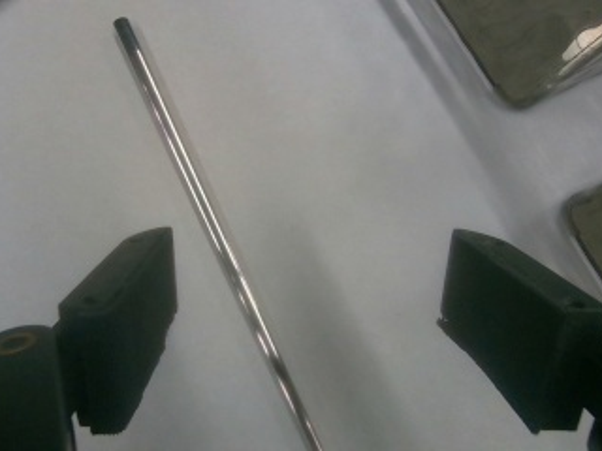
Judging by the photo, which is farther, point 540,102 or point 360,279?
point 540,102

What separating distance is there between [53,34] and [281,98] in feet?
0.328

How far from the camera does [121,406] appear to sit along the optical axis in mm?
67

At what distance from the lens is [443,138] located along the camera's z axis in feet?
0.575

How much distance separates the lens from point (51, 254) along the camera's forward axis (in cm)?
14.6

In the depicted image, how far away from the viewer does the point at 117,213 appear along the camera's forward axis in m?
0.152

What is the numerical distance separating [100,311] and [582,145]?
199 mm

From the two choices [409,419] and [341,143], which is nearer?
[409,419]

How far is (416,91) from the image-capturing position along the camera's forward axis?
0.587ft

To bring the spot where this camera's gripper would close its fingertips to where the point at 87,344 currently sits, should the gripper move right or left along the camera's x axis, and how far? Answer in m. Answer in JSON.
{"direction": "left", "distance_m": 0.035}

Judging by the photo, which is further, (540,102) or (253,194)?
(540,102)

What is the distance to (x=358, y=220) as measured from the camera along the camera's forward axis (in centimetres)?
16.3

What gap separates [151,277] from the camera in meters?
0.082

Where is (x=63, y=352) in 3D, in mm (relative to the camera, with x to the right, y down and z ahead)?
(-39, 21, 64)

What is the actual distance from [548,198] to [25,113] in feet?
0.707

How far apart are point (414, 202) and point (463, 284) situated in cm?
8.0

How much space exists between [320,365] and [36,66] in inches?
6.50

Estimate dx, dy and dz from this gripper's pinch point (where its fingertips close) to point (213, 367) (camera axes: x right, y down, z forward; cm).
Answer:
(-3.2, 4.4, 3.2)

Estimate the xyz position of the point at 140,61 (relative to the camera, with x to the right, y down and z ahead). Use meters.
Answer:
(-0.068, -0.069, 0.167)

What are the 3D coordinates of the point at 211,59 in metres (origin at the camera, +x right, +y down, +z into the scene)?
(-0.038, -0.071, 0.171)

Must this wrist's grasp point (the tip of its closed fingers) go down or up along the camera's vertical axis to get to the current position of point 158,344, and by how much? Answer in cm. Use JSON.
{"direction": "down", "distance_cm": 1.9}

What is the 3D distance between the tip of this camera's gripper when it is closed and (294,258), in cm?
4.5

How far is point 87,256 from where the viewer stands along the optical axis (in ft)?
0.482

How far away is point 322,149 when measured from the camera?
0.551 feet
